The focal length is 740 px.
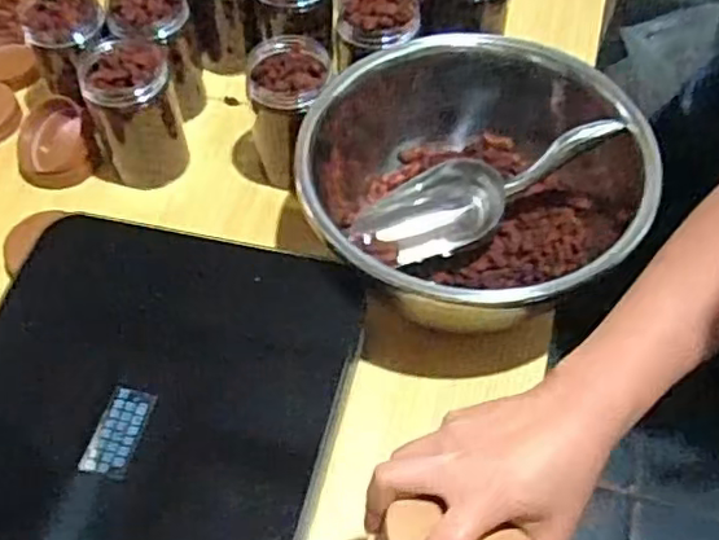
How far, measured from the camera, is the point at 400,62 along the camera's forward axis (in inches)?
27.69

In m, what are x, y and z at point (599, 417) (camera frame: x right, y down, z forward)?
(0.129, 0.081, 0.398)

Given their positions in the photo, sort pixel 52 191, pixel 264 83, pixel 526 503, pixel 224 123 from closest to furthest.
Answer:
1. pixel 526 503
2. pixel 264 83
3. pixel 52 191
4. pixel 224 123

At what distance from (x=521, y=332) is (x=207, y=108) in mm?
425

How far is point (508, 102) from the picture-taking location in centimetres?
73.3

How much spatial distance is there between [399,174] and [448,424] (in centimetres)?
38.8

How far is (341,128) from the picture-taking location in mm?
741

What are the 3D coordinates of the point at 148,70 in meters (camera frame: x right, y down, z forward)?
(-0.192, -0.178, 0.690)

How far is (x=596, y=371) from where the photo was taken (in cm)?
41.0

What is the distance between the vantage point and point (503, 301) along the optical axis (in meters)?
0.540

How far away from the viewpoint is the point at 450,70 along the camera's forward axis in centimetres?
71.4

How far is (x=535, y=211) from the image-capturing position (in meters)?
0.709

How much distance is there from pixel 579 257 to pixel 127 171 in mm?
456

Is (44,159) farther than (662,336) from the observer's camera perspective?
Yes

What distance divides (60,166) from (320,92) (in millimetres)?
293

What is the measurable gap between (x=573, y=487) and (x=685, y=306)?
0.396ft

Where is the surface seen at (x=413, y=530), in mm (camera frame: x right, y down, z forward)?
(29, 139, 382)

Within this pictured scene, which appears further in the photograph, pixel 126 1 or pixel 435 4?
pixel 435 4

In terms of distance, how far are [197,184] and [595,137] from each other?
14.86 inches

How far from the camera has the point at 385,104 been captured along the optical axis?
731 mm

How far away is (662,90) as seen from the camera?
5.233 ft

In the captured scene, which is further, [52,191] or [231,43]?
[231,43]

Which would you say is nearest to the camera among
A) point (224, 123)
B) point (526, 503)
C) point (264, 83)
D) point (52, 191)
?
point (526, 503)
